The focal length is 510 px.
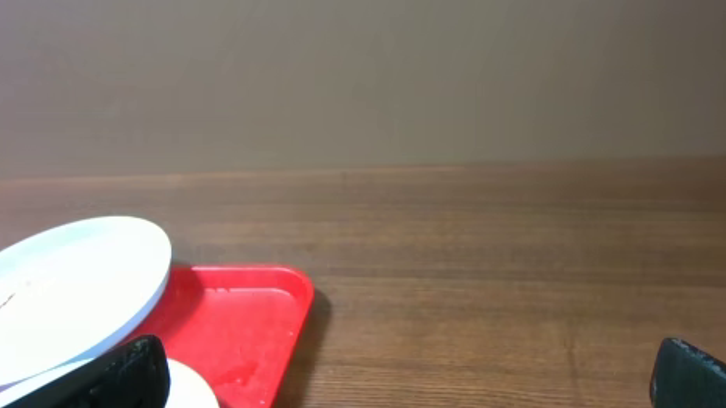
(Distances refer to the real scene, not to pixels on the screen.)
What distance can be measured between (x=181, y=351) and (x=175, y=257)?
14.3 centimetres

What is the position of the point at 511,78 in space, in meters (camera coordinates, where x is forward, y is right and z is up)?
(0.564, 0.172, 0.145)

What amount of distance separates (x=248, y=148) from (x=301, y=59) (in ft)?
0.468

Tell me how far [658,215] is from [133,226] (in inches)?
19.35

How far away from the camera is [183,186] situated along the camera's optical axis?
0.661 metres

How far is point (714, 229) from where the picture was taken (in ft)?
1.412

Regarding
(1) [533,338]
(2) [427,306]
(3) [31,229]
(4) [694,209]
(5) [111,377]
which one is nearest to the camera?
(5) [111,377]

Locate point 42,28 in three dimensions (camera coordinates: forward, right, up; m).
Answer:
(0.641, -0.390, 0.216)

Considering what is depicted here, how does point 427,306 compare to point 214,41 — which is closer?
point 427,306

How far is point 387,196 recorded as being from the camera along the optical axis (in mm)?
567

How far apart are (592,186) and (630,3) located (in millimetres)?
199

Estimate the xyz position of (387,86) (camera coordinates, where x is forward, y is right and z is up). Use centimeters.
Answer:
(59.6, 3.0, 14.0)

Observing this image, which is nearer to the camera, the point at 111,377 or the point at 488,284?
the point at 111,377

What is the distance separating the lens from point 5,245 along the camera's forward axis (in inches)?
22.64

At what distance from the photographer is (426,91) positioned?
0.590 m

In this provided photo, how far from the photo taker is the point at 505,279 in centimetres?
41.1

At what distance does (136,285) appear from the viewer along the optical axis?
0.440m

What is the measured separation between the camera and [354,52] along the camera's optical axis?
0.583 m

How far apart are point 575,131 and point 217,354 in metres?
0.454

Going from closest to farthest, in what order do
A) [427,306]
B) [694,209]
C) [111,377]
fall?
1. [111,377]
2. [427,306]
3. [694,209]

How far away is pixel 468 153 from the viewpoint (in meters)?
0.618

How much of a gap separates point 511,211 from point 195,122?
0.415 meters

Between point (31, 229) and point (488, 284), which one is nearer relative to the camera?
point (488, 284)
